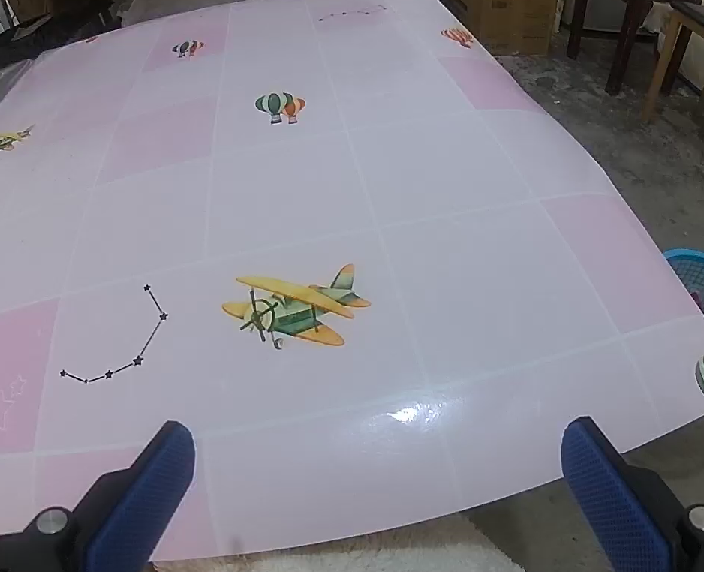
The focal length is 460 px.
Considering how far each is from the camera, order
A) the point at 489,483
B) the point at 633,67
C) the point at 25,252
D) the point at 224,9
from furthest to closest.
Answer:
1. the point at 633,67
2. the point at 224,9
3. the point at 25,252
4. the point at 489,483

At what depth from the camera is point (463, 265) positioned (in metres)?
0.23

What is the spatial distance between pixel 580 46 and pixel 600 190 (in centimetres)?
159.3

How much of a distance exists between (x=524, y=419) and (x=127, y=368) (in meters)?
0.19

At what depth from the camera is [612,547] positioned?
0.07 metres

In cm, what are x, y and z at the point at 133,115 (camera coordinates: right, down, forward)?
(-19.6, -15.2, 36.2)

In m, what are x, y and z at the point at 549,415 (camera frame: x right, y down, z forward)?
(0.084, 0.055, 0.179)

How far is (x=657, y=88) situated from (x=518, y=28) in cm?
50.7

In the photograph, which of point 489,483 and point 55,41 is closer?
point 489,483

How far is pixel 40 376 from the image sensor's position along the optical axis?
8.08 inches

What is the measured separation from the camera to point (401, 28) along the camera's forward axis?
0.43m

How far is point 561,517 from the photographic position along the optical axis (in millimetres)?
562

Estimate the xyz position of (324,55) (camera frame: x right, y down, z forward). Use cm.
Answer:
(-2.8, -21.7, 39.7)

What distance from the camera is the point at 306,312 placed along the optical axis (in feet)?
0.72

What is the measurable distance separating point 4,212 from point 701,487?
0.97m

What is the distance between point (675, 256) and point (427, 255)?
1.764ft

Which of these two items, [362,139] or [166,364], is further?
[362,139]

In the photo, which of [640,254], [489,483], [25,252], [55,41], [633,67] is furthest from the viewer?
[633,67]

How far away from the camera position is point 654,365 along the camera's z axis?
18.7 cm

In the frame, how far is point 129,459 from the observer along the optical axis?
0.582ft

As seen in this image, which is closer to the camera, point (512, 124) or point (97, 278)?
point (97, 278)

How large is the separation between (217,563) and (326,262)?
0.15 metres

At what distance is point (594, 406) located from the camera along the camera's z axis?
0.18 meters
